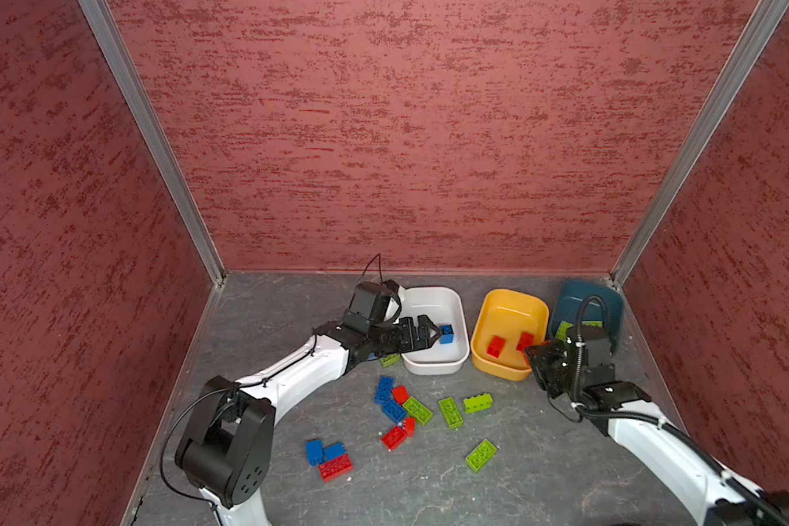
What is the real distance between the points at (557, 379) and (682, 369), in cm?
48.8
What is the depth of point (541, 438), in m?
0.928
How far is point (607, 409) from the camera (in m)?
0.602
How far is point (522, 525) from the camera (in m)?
0.813
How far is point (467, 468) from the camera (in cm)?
87.8
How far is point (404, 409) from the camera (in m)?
0.941
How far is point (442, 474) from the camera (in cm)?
87.1
